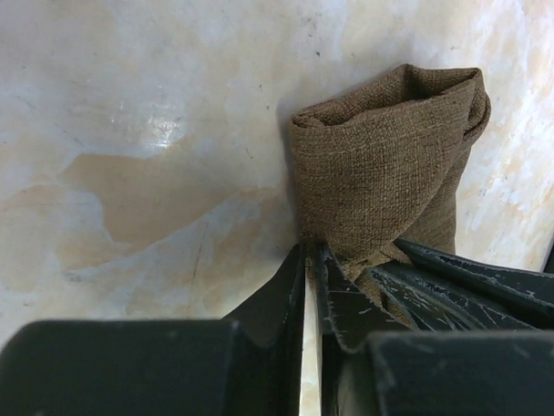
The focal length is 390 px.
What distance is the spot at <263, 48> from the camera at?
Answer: 111 mm
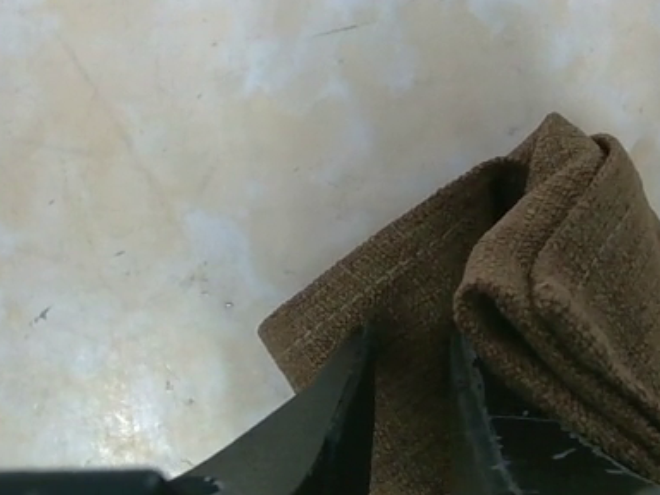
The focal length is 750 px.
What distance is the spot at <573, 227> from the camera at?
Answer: 113 mm
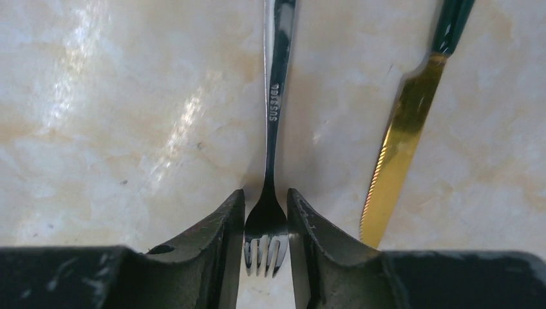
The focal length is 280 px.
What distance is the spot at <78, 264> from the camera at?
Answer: 32 mm
